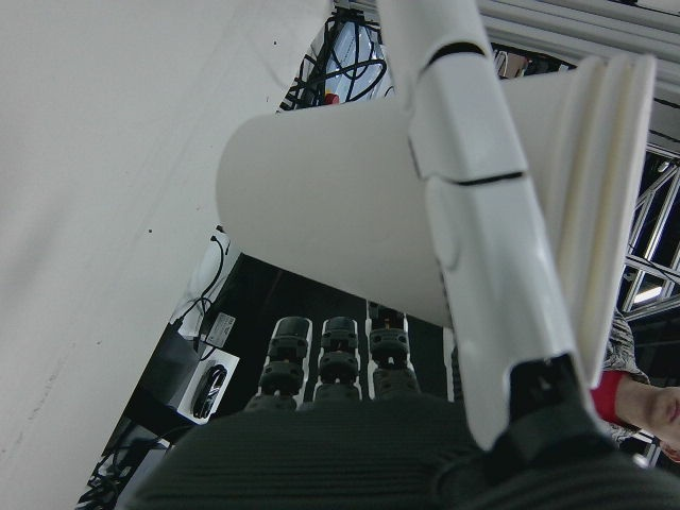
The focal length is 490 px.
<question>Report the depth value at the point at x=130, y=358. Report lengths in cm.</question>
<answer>It's about 50.7 centimetres away.</answer>
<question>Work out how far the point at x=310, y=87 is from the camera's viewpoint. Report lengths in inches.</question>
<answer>27.9 inches from the camera.</answer>
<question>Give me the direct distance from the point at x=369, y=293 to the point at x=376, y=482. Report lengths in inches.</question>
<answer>I'd say 2.7 inches.</answer>
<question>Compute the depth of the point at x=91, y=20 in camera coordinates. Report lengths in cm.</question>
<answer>32.9 centimetres.</answer>
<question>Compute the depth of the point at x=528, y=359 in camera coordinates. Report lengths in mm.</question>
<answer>Somewhere near 73 millimetres.</answer>
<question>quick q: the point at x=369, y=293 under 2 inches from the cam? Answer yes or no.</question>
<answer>no</answer>
